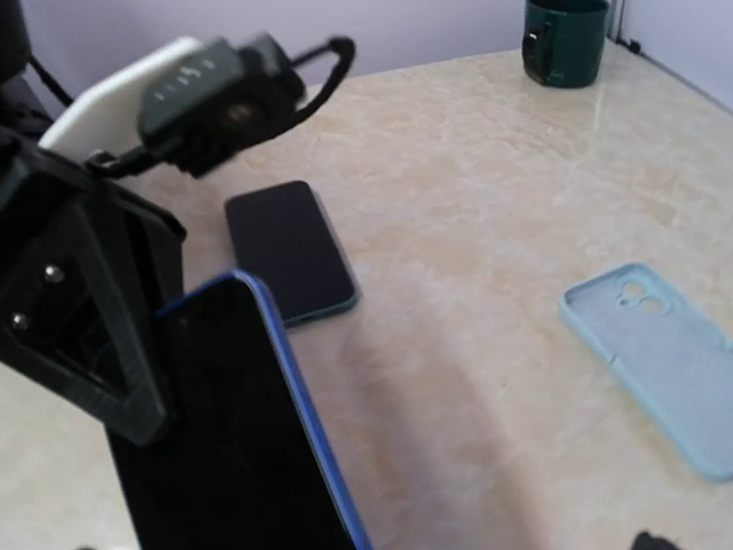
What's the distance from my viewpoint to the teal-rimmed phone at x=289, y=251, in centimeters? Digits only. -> 41.4
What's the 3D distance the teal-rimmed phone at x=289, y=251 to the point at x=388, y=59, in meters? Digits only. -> 0.380
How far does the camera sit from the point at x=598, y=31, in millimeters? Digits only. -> 547
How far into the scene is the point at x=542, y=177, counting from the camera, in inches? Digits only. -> 18.5
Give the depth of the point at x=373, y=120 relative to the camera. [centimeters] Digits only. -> 56.2
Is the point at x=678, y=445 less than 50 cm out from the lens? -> yes
